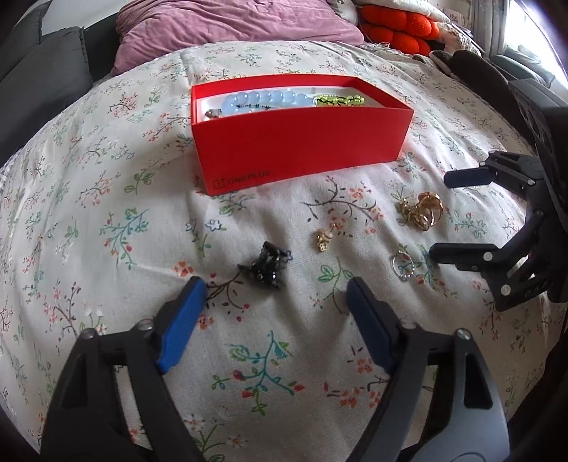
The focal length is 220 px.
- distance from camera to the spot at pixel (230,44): 33.7cm
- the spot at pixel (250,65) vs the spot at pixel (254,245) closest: the spot at pixel (254,245)
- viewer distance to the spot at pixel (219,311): 10.2cm
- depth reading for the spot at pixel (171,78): 26.3cm
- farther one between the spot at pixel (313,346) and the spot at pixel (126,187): the spot at pixel (126,187)
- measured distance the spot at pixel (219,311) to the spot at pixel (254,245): 4.4cm
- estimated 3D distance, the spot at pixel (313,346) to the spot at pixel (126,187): 17.7cm
